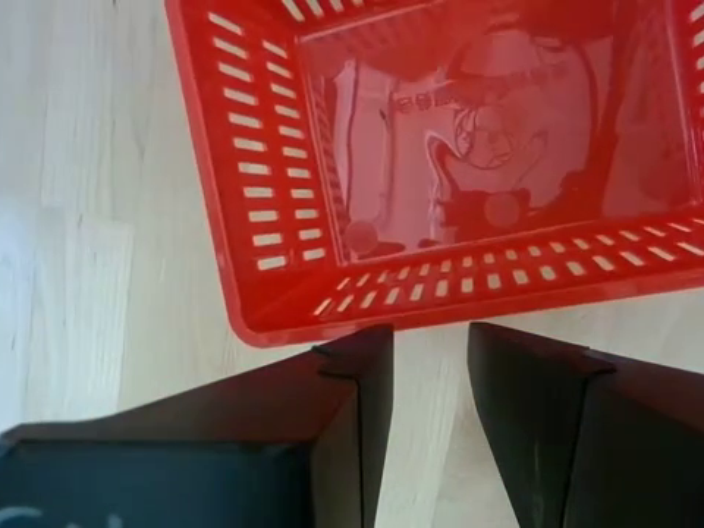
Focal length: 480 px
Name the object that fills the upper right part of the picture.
A red plastic basket
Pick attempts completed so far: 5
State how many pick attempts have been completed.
5 pick attempts
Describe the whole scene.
An empty red plastic basket with slotted sides sits on a pale wooden surface. Two dark gripper fingers reach in from the bottom of the picture, just in front of the basket.
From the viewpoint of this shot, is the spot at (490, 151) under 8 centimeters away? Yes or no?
No
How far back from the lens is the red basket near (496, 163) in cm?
Approximately 16.7 centimeters.
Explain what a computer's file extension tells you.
A file extension indicates what type of file it is, such as .txt for plain text.
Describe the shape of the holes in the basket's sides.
The holes are small rectangular slots.
